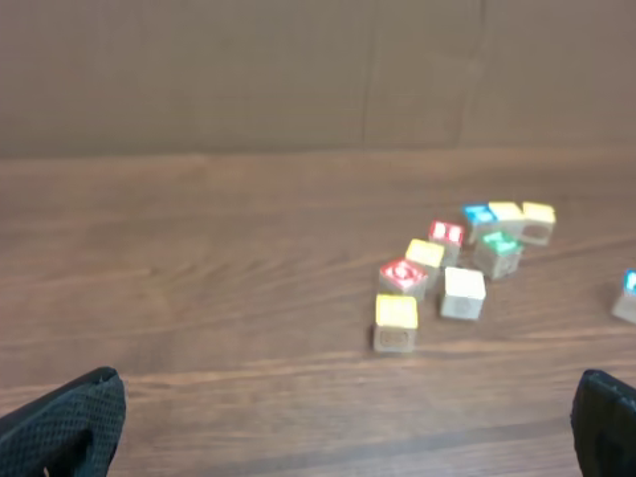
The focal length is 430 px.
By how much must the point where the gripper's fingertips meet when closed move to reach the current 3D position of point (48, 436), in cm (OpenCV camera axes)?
(-4.9, -0.1, -2.2)

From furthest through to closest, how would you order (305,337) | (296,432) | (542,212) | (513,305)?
(542,212)
(513,305)
(305,337)
(296,432)

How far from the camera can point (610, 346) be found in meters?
0.327

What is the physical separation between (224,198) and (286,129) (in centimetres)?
16.2

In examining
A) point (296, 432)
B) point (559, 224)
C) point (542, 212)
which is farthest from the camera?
point (559, 224)

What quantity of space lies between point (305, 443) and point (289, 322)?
0.102 metres

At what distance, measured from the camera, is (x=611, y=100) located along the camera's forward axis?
63.9cm

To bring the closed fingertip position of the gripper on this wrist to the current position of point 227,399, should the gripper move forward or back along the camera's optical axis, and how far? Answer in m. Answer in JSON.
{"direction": "forward", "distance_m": 0.196}

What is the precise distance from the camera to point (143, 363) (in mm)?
314

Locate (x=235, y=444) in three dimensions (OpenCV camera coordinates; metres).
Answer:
(-0.050, 0.126, 0.265)

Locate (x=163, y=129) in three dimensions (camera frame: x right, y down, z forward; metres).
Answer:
(-0.207, -0.148, 0.593)

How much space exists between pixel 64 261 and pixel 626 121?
0.805 m

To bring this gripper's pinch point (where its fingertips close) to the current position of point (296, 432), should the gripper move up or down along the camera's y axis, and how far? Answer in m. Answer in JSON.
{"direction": "down", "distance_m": 0.088}

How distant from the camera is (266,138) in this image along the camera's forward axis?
2.017 feet

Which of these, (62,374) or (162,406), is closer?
(162,406)

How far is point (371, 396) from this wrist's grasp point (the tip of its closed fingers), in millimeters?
213

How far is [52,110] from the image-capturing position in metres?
0.569

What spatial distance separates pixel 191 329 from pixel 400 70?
1.433 ft

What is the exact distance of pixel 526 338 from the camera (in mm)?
335

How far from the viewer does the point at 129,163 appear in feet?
1.899

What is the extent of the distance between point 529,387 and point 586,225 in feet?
0.850

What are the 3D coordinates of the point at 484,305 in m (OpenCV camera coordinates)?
(0.145, 0.058, 0.366)

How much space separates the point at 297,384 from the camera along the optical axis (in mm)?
300

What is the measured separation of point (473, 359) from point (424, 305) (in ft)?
0.210

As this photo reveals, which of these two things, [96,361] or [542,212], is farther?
[542,212]

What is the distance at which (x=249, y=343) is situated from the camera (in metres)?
0.330

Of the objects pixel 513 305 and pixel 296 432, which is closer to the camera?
pixel 296 432
